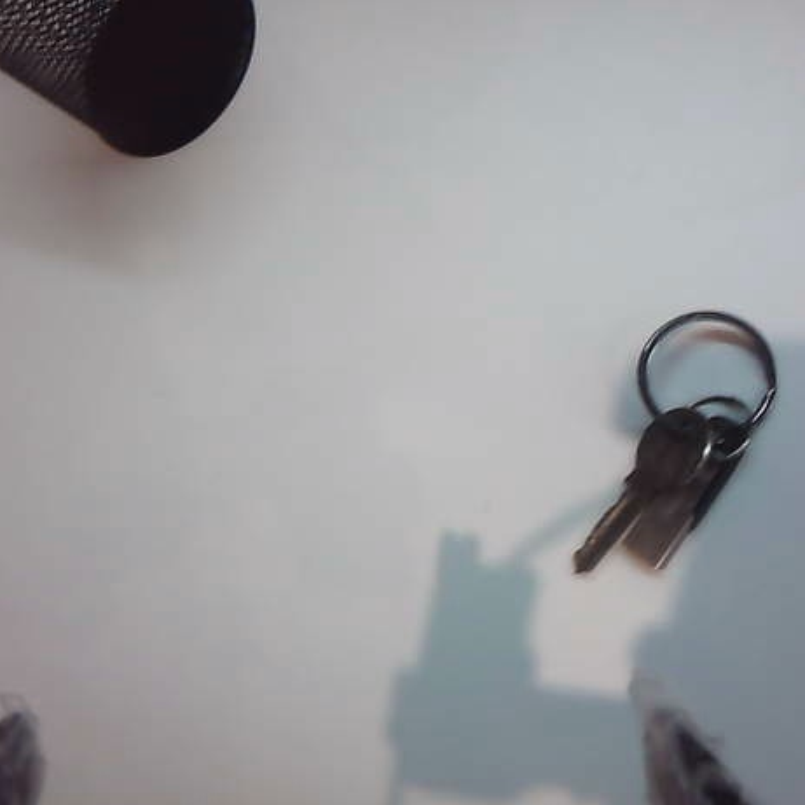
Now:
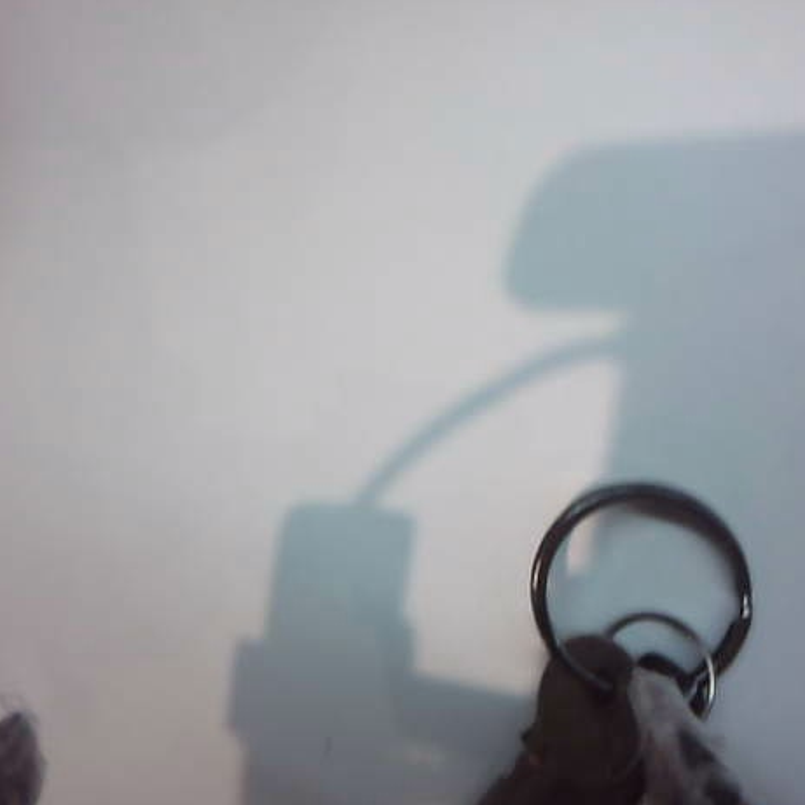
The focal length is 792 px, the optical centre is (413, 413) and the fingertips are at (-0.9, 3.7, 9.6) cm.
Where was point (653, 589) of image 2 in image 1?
[718, 382]
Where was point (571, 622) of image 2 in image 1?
[665, 398]
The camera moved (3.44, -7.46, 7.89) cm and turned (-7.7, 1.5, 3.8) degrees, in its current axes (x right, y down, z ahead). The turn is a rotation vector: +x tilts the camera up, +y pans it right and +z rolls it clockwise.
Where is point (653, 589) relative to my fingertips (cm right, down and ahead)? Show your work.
In image 1: (718, 382)
Lens distortion: small
Corrected for the turn = (718, 382) rotated by (7.7, -1.5, -3.8) degrees = (693, 255)
Disparity in y = 255 − 589 = -334 px
Pixels from centre = 255 − 413 = -158 px
Depth = (focal length × move down − pixels from centre × move ahead) ÷ disparity = (792 × (-7.46) − (-158) × 7.89) ÷ (-334) = (-5908.32 − (-1246.62)) ÷ (-334) = -4661.7 ÷ (-334) = 14.0 cm
Right of the camera = (x − centre x) × depth ÷ focal length = (653 − 413) × 14.0 ÷ 792 = 4.2 cm
Down from the camera = (y − centre y) × depth ÷ focal length = (589 − 413) × 14.0 ÷ 792 = 3.1 cm
From the fingertips = (right, down, depth) − fingertips = (4.2, 3.1, 14.0) − (-0.9, 3.7, 9.6) = (5.1, -0.6, 4.4) cm
If I closed now, would that point be between the fingertips? no
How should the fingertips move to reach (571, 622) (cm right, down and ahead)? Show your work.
In image 1: (665, 398)
Lens distortion: small
Corrected for the turn = (665, 398) rotated by (7.7, -1.5, -3.8) degrees = (640, 275)
Disparity in y = 275 − 622 = -347 px
Pixels from centre = 275 − 413 = -138 px
Depth = (focal length × move down − pixels from centre × move ahead) ÷ disparity = (792 × (-7.46) − (-138) × 7.89) ÷ (-347) = (-5908.32 − (-1088.82)) ÷ (-347) = -4819.5 ÷ (-347) = 13.9 cm
Right of the camera = (x − centre x) × depth ÷ focal length = (571 − 413) × 13.9 ÷ 792 = 2.8 cm
Down from the camera = (y − centre y) × depth ÷ focal length = (622 − 413) × 13.9 ÷ 792 = 3.7 cm
From the fingertips = (right, down, depth) − fingertips = (2.8, 3.7, 13.9) − (-0.9, 3.7, 9.6) = (3.7, 0.0, 4.3) cm
If I closed now, would that point be between the fingertips? no
